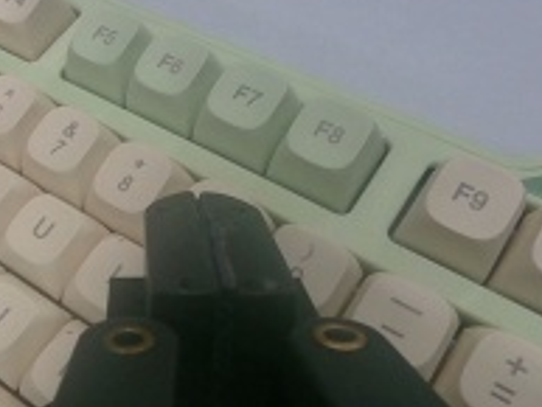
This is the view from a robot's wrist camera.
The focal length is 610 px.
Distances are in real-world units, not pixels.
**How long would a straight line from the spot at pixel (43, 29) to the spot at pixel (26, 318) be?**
7.7 centimeters

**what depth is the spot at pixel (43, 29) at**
14.7 centimeters

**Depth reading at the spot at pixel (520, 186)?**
11.7 centimeters

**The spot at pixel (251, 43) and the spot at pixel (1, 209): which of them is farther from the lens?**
the spot at pixel (251, 43)

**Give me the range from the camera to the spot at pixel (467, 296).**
11.5 centimeters

